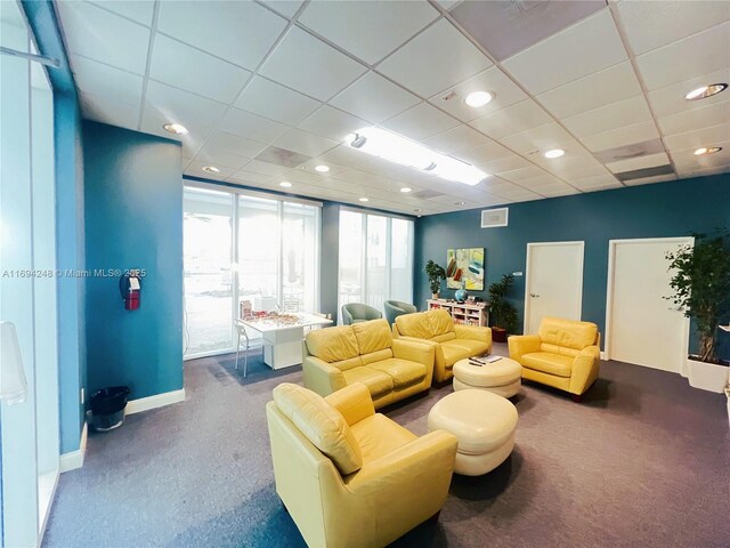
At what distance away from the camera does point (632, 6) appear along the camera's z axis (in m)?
1.43

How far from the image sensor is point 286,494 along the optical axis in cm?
171

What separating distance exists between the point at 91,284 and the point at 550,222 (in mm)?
6610

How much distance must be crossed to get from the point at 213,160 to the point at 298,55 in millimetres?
2418

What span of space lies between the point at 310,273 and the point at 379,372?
133 inches

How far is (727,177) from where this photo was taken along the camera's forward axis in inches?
152

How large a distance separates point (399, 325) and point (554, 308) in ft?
11.0

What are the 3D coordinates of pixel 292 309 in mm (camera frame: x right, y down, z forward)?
(-1285, 637, 5246)

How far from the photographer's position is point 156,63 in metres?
1.86

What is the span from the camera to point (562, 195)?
5.25m

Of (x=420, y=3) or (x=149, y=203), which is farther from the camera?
(x=149, y=203)

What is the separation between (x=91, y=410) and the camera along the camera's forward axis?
2.62 meters

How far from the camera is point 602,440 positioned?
8.59 feet

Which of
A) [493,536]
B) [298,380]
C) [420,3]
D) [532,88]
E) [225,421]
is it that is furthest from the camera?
[298,380]

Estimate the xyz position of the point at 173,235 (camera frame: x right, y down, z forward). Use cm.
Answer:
(-201, -40, 311)

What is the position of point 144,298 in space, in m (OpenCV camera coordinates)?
(-2.23, 0.25, 2.99)

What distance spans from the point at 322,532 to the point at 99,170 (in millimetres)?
3394

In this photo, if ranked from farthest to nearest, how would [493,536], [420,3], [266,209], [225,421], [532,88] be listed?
[266,209] → [225,421] → [532,88] → [493,536] → [420,3]

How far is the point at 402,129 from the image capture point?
274cm

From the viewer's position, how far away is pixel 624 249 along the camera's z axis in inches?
186

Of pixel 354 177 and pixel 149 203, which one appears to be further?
pixel 354 177

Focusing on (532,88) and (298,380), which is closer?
(532,88)

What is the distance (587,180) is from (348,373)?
4359mm
